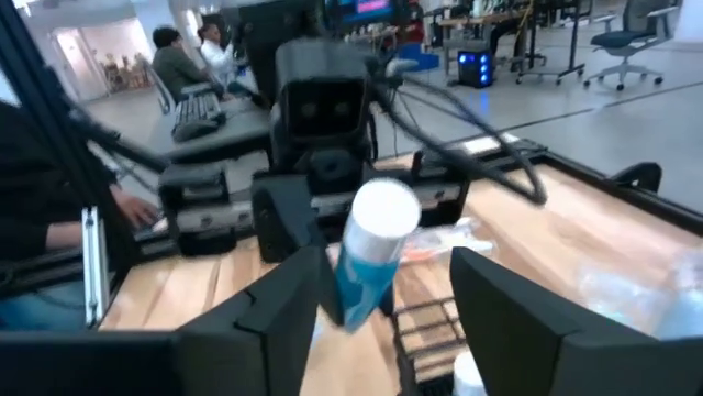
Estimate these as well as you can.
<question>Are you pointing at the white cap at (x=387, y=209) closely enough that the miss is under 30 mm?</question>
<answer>yes</answer>
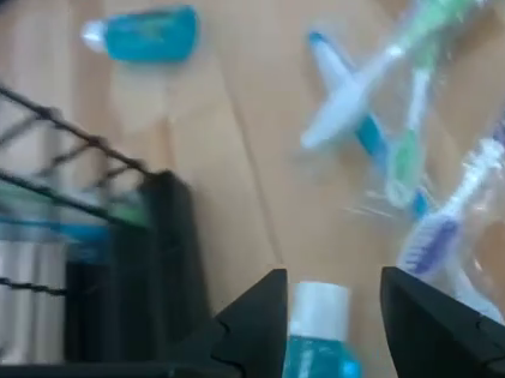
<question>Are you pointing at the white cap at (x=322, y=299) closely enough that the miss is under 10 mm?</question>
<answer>no</answer>
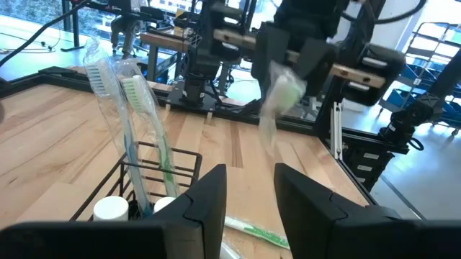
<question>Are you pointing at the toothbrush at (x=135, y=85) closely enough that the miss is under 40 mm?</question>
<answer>no</answer>
